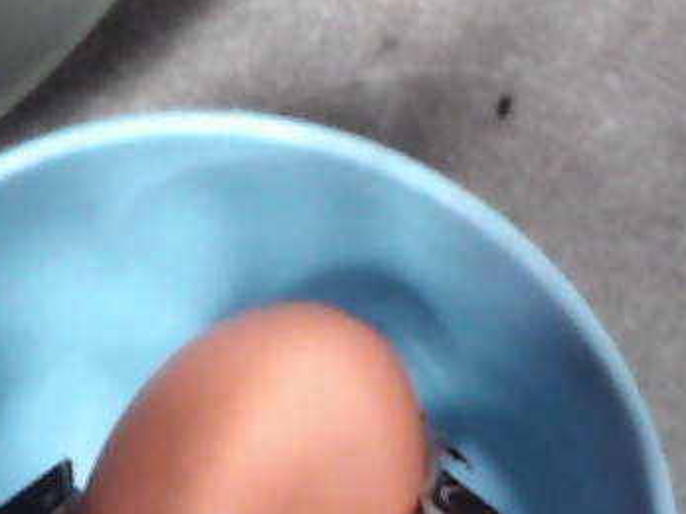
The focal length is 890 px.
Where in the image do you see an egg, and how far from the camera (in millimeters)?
(250, 511), 103 mm

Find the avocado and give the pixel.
not in frame

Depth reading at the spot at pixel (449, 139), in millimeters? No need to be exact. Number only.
173

